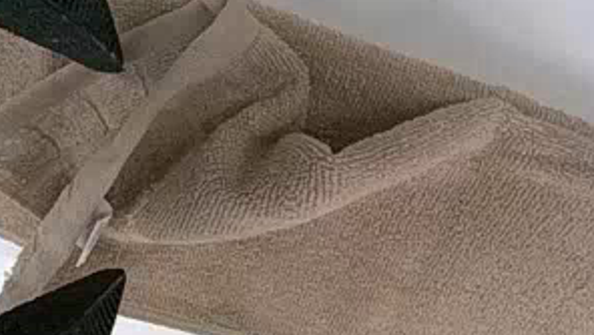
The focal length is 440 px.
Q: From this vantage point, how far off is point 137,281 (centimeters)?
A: 22.6 centimeters
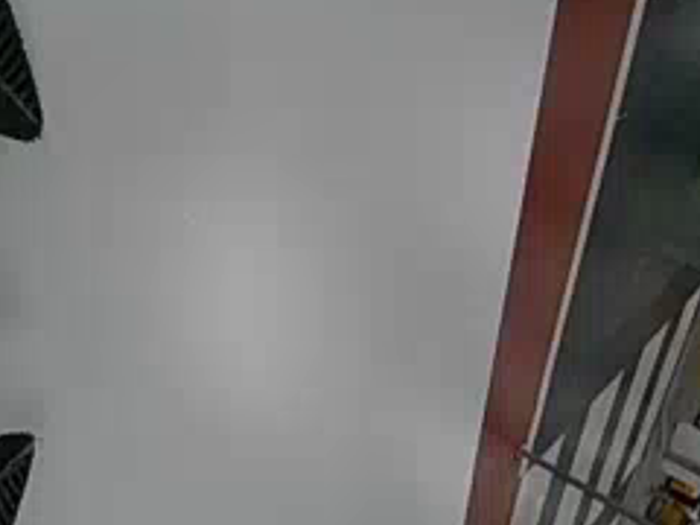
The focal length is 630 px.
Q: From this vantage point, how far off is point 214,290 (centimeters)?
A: 23.6 centimeters
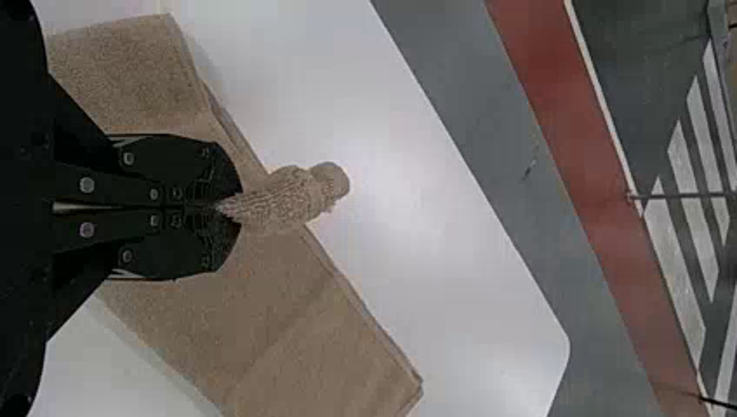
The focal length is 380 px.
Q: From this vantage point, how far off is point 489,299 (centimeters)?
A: 56.3 centimeters
